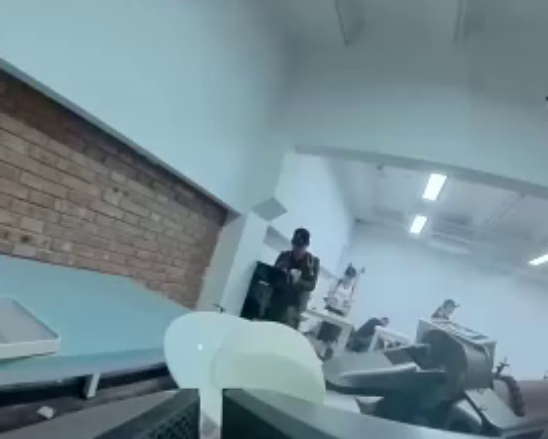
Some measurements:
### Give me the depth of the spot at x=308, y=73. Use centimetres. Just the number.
276.9

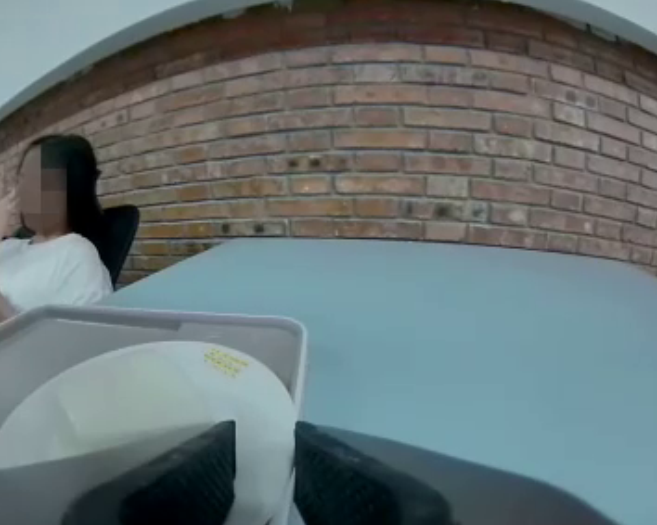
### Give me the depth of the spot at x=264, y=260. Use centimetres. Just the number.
55.2

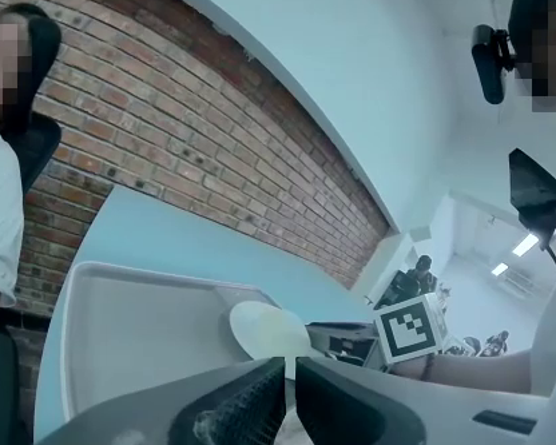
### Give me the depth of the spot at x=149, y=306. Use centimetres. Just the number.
20.2

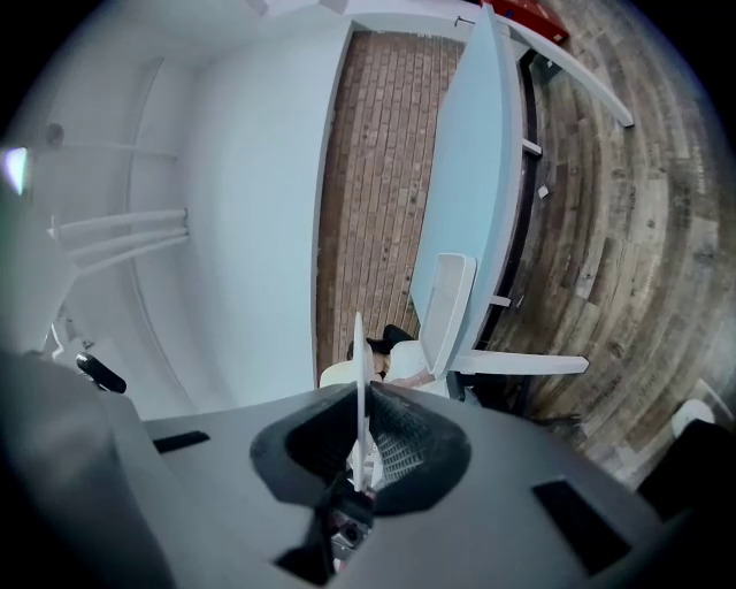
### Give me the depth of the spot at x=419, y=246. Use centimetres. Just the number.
106.3

